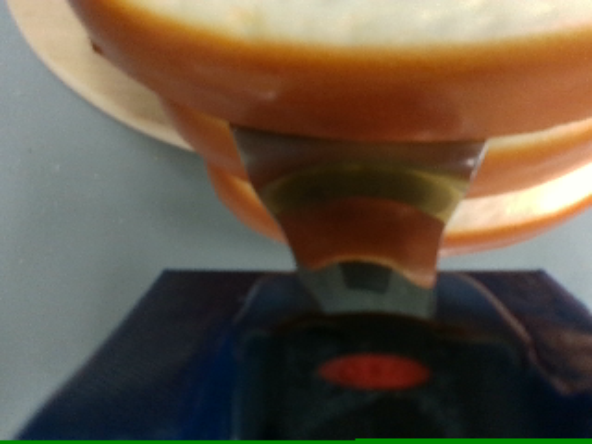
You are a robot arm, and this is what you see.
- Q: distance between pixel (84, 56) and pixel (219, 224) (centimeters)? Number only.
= 5.4
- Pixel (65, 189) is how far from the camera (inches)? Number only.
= 5.9
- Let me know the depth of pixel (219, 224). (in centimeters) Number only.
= 14.8
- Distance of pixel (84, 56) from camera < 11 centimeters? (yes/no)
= no
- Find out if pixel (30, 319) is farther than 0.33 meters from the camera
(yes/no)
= no
